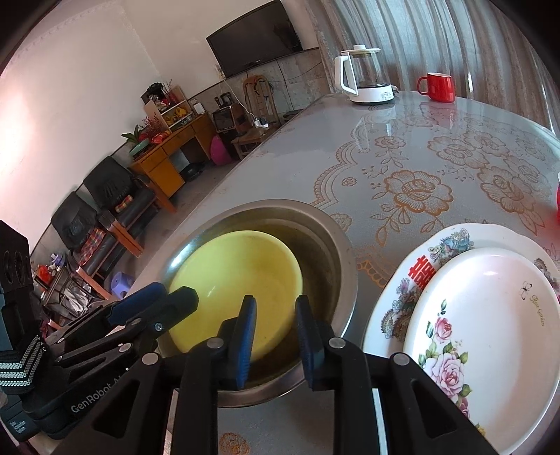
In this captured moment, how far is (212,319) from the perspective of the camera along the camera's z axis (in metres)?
0.17

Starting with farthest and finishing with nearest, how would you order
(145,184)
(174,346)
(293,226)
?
(145,184) > (293,226) > (174,346)

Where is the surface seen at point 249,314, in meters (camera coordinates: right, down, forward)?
(-0.013, 0.034, 0.102)

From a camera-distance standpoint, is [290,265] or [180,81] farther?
[180,81]

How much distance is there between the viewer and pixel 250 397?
91mm

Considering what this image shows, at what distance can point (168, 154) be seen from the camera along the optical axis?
7.154ft

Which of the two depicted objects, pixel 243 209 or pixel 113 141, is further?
pixel 113 141

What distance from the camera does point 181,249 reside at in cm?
20.1

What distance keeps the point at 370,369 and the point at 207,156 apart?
2970 millimetres

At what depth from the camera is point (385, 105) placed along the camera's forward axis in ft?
1.40

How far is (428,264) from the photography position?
0.12 meters

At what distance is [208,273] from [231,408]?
12.3cm

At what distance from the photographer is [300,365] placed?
0.314ft

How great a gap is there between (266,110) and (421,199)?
7.262 feet

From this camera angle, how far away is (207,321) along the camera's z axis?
0.17m

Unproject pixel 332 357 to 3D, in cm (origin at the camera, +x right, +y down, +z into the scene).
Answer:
(2.2, 4.3, 7.2)

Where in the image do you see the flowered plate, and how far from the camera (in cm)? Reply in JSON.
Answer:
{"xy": [451, 245], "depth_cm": 11.8}

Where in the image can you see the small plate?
(490, 315)
